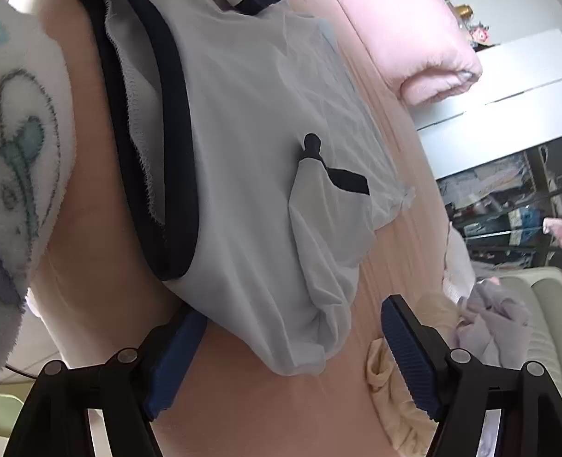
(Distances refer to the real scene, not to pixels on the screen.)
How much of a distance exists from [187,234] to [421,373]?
3.46 inches

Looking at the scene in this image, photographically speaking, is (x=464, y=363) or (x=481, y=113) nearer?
(x=464, y=363)

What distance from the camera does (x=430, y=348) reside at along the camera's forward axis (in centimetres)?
7.1

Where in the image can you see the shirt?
(251,159)

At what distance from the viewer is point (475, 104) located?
5.089 ft

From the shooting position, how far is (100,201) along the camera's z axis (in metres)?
0.088

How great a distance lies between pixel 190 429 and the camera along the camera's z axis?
8.8 cm

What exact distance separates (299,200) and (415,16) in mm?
1043

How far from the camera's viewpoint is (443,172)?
185.4 cm

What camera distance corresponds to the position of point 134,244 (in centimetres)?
9.6

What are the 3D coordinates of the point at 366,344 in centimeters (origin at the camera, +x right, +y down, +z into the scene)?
(7.1, 9.9, 21.9)

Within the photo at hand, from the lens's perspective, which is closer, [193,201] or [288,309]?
[193,201]

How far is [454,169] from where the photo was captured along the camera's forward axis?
179.9 centimetres

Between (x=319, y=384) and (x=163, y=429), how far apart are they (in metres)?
0.108

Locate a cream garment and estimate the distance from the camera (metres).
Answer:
(394, 399), 0.202 metres

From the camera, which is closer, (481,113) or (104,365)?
(104,365)

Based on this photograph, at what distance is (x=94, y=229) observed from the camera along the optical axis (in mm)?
84

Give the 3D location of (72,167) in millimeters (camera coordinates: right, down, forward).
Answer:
(-74, -21, 79)

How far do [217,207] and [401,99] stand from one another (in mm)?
1207
